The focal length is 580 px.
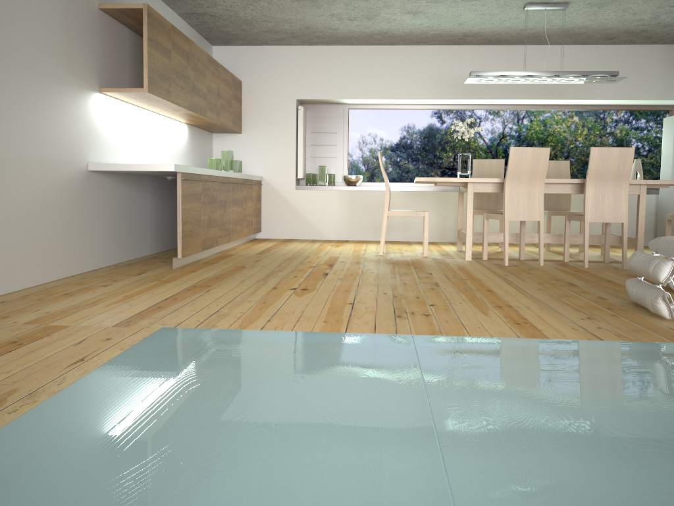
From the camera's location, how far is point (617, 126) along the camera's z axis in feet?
24.9

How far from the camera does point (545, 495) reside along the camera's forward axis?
3.90ft

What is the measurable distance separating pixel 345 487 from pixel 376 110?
695 cm

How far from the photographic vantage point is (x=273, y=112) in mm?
7449

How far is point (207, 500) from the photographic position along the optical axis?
1152mm

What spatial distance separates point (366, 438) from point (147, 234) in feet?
14.5

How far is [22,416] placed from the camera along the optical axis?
1.56 m

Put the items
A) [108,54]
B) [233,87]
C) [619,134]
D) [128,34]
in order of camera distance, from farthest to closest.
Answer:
1. [619,134]
2. [233,87]
3. [128,34]
4. [108,54]

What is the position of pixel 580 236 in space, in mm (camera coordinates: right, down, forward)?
(2378, 7, 5704)

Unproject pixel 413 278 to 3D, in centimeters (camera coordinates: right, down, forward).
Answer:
(55, 31, 421)

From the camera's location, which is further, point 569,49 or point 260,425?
point 569,49

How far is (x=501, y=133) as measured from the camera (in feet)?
25.2

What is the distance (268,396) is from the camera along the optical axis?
174cm

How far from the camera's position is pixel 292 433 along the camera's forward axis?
148cm

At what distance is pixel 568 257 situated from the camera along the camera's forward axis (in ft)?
17.7

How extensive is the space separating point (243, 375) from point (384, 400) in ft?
1.65

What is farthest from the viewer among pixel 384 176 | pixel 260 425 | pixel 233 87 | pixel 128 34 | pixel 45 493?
pixel 233 87

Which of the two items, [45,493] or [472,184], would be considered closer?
[45,493]

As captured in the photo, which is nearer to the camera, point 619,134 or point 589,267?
point 589,267

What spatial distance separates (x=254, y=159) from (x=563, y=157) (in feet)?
13.3

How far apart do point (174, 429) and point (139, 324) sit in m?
1.26

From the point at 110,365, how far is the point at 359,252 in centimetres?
414

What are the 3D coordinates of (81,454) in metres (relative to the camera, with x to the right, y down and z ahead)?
(-0.59, 0.50, 1.34)
